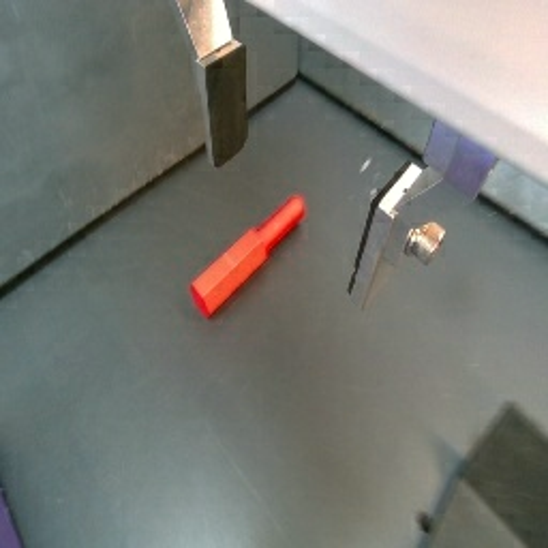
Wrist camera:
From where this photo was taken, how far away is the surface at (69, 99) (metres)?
0.253 m

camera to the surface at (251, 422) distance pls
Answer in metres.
0.199 m

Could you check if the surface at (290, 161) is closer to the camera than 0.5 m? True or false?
true

